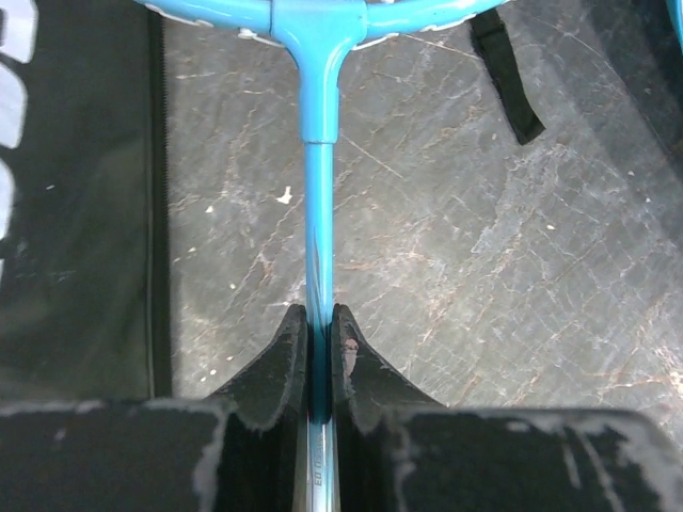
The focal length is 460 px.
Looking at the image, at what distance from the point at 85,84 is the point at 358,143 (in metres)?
0.153

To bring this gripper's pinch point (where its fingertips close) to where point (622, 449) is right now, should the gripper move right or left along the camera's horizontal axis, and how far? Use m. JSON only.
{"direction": "right", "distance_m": 0.026}

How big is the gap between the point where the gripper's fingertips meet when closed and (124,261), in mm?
141

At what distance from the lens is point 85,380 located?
0.760 feet

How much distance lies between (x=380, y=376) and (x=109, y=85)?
219mm

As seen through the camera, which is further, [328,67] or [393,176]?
[393,176]

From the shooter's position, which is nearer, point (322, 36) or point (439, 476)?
point (439, 476)

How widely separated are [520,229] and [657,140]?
0.404 feet

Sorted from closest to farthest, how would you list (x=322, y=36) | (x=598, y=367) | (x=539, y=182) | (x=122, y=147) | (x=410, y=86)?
(x=322, y=36) → (x=122, y=147) → (x=410, y=86) → (x=539, y=182) → (x=598, y=367)

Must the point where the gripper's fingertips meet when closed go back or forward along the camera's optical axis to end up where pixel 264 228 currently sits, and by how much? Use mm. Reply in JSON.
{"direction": "forward", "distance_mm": 134}

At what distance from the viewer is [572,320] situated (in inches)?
13.12

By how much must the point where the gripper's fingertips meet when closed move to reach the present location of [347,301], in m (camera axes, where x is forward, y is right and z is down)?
(0.149, 0.010, 0.010)

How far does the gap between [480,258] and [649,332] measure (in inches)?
5.90

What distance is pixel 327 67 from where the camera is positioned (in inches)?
4.24

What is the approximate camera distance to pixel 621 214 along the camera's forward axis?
33.3cm

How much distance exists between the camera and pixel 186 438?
1.25 inches

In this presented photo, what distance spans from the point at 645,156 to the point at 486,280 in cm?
14.8

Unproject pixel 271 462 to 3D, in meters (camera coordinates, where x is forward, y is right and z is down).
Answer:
(0.049, -0.008, 0.022)

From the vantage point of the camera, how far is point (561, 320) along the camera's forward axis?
13.06 inches

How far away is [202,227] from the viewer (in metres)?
0.275

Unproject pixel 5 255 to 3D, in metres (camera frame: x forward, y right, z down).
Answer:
(0.212, -0.159, 0.000)

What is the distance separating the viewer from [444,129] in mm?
300

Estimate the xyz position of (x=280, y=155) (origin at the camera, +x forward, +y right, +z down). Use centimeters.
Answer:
(28.1, -3.8, -6.1)

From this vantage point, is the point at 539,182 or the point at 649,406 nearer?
the point at 539,182

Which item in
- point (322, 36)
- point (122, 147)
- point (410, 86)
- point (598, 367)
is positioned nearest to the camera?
point (322, 36)

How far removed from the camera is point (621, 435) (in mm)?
33

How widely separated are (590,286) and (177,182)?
0.290 meters
